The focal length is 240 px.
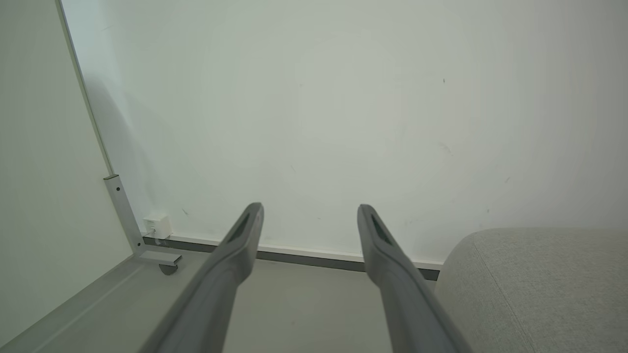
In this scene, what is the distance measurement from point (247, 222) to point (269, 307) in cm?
71.7

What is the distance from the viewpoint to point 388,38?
55.4cm

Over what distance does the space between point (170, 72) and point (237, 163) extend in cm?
34.2

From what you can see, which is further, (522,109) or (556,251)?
(522,109)

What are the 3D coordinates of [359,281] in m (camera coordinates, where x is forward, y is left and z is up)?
(0.794, -0.153, -0.287)

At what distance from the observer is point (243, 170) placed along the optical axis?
31.50 inches

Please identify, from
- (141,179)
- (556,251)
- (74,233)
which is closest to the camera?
(556,251)

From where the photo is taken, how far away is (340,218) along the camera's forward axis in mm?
776

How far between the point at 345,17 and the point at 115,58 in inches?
29.87

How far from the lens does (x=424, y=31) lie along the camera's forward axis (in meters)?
0.529

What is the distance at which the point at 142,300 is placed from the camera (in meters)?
0.777

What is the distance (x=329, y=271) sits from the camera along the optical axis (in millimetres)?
844

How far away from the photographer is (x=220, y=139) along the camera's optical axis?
0.778 metres

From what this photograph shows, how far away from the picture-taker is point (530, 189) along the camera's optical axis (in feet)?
1.949

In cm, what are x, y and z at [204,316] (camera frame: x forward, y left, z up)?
(6.2, 2.9, -3.2)

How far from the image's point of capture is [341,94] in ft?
2.067

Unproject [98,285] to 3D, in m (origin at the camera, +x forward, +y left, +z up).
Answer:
(0.763, 0.709, -0.299)

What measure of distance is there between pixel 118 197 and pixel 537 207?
1259 mm

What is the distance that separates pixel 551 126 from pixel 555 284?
0.438 m

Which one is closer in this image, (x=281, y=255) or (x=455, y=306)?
(x=455, y=306)

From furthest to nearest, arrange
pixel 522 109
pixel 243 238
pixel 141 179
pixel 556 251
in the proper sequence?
pixel 141 179
pixel 522 109
pixel 556 251
pixel 243 238

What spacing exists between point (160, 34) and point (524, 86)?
0.970 m

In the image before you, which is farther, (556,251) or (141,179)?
(141,179)
